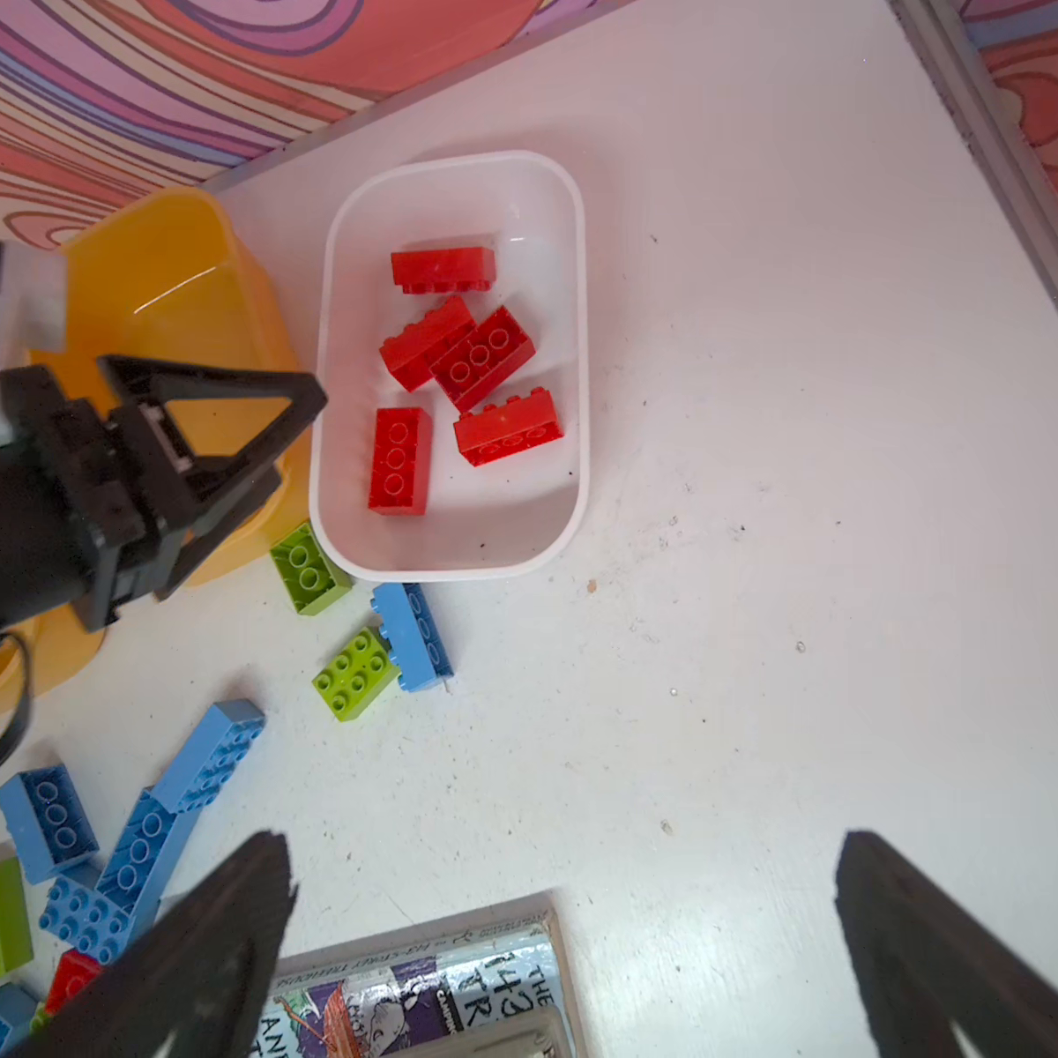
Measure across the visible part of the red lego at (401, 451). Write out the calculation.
True size ≈ 6.6 cm
Edges: (397, 514), (404, 408)
Size in pixels = √((404 − 397)² + (514 − 408)²) = 106 px
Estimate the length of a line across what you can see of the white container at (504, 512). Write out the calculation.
True size ≈ 16.9 cm
Edges: (316, 368), (586, 364)
Size in pixels = √((586 − 316)² + (368 − 364)²) = 270 px
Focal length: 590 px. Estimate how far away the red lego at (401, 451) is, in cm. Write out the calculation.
Distance from the camera = focal length × true size ÷ size in pixels = 590 × 6.6 ÷ 106 = 36.7 cm
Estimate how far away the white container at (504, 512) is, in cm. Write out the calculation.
Distance from the camera = focal length × true size ÷ size in pixels = 590 × 16.9 ÷ 270 = 36.9 cm
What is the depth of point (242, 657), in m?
0.40
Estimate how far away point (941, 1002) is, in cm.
7.5
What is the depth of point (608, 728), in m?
0.36
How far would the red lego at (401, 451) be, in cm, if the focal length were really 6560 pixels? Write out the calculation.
Distance from the camera = focal length × true size ÷ size in pixels = 6560 × 6.6 ÷ 106 = 408.5 cm
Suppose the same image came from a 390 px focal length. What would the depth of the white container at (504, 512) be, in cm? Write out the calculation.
Distance from the camera = focal length × true size ÷ size in pixels = 390 × 16.9 ÷ 270 = 24.4 cm
